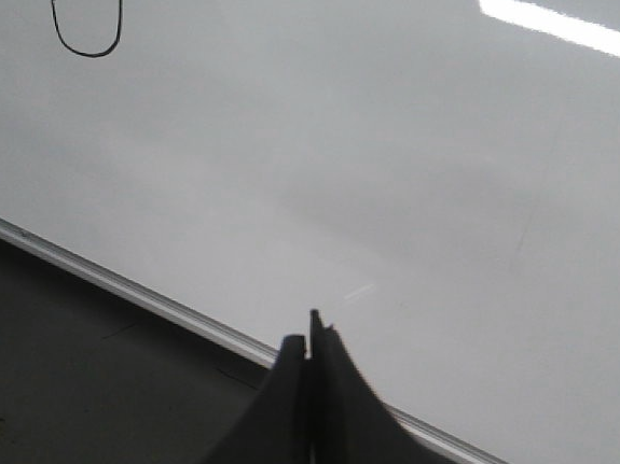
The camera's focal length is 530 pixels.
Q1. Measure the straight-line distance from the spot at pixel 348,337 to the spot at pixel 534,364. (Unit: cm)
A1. About 12.0 cm

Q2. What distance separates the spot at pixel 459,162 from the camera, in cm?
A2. About 31.2 cm

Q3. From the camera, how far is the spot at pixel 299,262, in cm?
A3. About 37.2 cm

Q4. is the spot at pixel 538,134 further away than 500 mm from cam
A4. Nope

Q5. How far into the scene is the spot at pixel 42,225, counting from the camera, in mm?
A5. About 443 mm

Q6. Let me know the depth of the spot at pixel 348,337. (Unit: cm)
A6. About 37.9 cm

